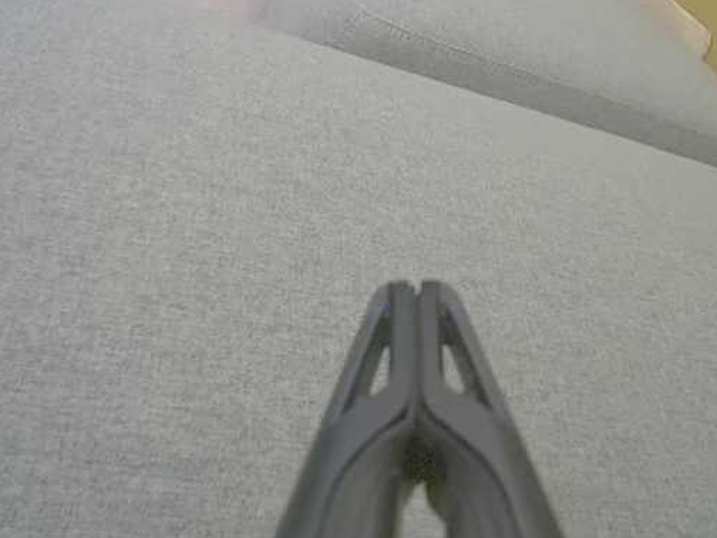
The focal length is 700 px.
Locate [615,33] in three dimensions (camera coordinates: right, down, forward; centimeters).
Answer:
(29.3, -27.0, 76.4)

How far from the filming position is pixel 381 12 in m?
0.643

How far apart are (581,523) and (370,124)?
218mm

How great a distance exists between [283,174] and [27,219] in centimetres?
10.1

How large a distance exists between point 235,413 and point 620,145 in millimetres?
372

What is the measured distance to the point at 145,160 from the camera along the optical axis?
274 millimetres

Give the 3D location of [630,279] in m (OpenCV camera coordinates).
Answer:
(0.128, 0.005, 0.318)

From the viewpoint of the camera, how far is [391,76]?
1.458 feet

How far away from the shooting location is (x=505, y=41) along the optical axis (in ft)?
2.190

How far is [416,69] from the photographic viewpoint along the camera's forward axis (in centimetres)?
64.4

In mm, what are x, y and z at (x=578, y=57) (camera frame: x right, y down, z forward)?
(225, -218, 692)

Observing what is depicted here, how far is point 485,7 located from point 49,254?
22.66 inches

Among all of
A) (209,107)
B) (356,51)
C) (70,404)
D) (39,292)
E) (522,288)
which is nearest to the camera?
(70,404)

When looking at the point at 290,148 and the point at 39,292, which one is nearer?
the point at 39,292

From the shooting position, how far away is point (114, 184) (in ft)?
0.845

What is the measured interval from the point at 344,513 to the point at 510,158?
1.102ft

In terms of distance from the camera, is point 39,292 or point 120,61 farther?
point 120,61

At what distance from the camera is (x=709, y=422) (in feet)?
0.867

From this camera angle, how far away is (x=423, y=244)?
0.944 ft

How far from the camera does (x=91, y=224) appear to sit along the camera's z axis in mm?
240

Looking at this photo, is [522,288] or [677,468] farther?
[522,288]

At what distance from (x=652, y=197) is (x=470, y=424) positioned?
1.217 ft

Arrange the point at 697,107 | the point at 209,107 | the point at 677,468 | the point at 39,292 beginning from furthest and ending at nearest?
the point at 697,107
the point at 209,107
the point at 677,468
the point at 39,292
